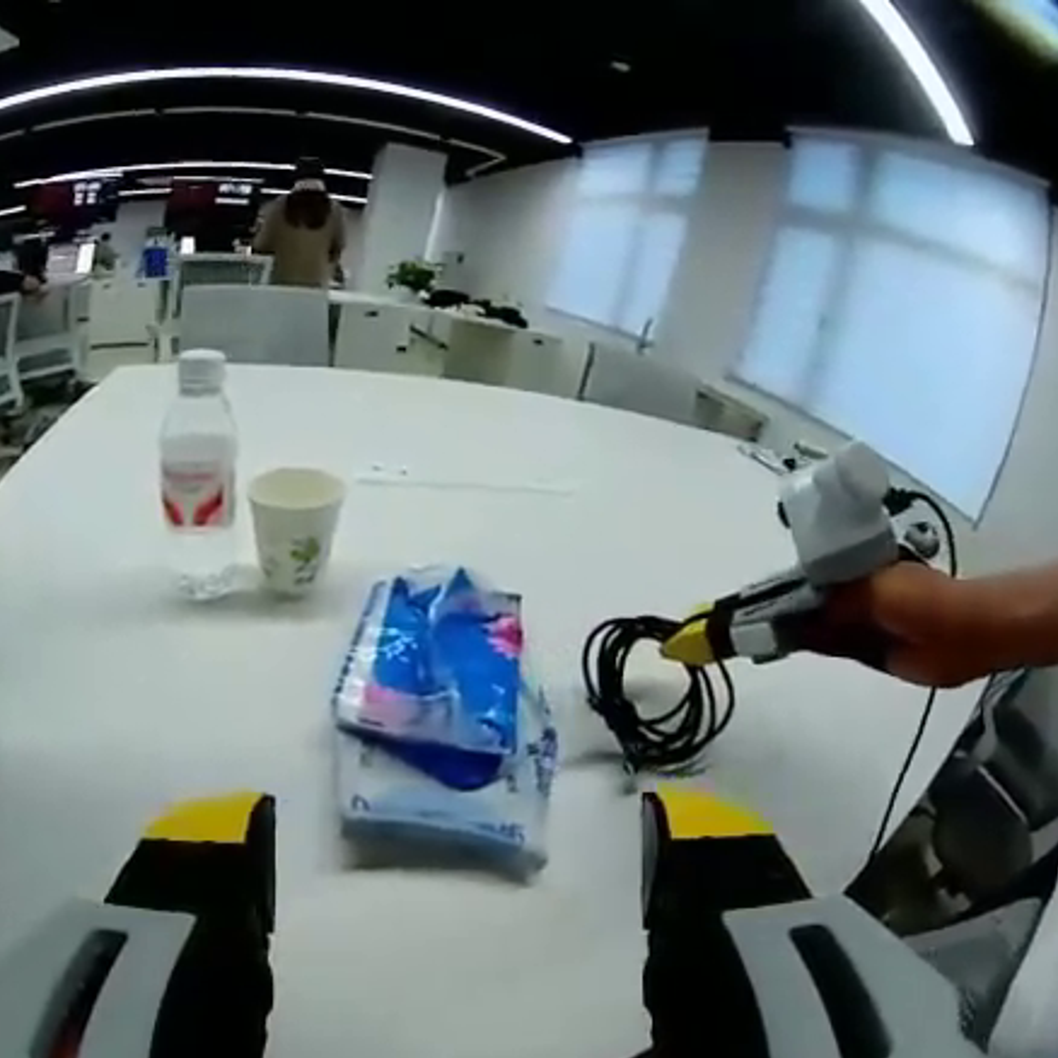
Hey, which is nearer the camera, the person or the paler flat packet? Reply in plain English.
The paler flat packet is nearer.
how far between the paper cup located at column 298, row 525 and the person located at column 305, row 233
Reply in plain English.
Estimated: 2548 millimetres.
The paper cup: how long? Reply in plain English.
Estimated 95 millimetres.
